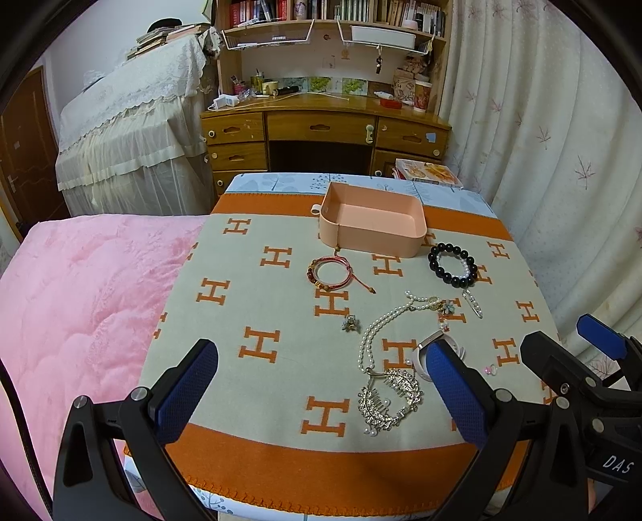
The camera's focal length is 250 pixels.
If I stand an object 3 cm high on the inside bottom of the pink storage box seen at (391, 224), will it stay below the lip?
yep

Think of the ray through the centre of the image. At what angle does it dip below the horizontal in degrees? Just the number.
47

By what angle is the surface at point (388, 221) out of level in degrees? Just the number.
1

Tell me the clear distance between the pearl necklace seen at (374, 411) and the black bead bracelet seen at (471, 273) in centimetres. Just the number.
4

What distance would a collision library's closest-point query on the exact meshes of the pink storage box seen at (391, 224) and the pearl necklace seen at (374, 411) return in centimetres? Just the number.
7

